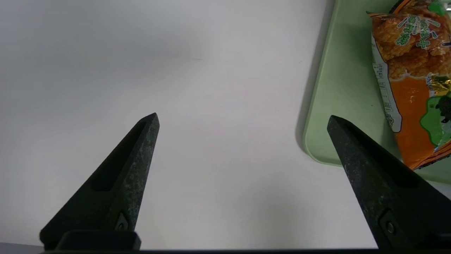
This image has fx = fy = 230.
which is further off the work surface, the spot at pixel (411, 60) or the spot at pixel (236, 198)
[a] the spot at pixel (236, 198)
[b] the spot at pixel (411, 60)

[b]

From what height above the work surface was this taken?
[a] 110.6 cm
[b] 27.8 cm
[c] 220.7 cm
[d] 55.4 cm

[b]

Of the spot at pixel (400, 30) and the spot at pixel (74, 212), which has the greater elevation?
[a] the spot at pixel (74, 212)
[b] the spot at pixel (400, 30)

[a]

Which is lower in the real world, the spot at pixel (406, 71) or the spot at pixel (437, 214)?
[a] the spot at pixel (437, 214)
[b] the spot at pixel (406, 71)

[b]

